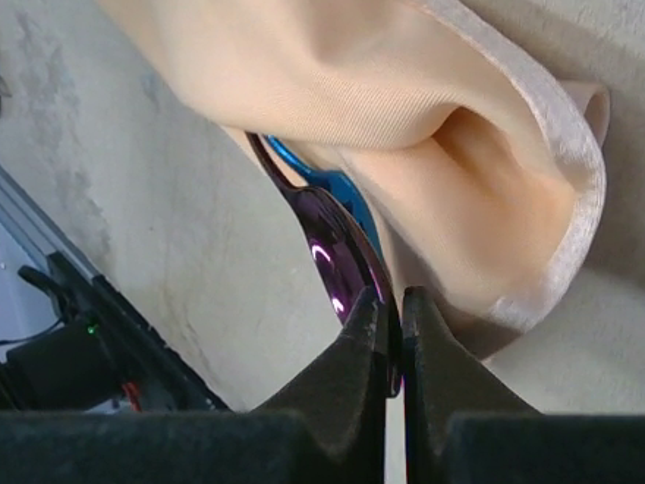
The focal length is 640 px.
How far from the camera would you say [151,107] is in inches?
12.11

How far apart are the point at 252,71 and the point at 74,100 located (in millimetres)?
247

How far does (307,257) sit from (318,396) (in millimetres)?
167

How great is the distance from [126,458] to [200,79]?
0.587 feet

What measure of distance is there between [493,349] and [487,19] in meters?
0.079

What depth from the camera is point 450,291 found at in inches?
5.90

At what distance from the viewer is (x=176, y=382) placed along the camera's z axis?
415 mm

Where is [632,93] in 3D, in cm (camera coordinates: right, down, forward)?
(6.4, -3.1, 12.5)

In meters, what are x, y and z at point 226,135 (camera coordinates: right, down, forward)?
(-0.038, -0.043, 0.263)

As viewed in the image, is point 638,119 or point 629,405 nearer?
point 638,119

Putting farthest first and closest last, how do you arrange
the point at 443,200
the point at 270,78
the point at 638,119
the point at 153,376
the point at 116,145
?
the point at 153,376, the point at 116,145, the point at 270,78, the point at 443,200, the point at 638,119

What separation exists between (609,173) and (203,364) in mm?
296

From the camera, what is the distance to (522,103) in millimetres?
128

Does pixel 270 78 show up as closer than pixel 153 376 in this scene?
Yes

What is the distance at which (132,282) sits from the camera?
43.0 cm

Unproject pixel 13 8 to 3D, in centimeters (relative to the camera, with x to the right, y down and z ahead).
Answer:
(-18.5, -14.2, 40.8)

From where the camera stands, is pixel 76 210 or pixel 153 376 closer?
pixel 153 376

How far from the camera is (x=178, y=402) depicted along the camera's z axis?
0.415 m

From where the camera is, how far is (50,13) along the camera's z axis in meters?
0.363

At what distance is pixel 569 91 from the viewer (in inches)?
5.00

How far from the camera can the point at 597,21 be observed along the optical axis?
0.410 feet

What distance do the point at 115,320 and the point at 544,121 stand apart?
0.388 meters

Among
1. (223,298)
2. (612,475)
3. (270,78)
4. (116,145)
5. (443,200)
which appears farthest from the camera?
(116,145)
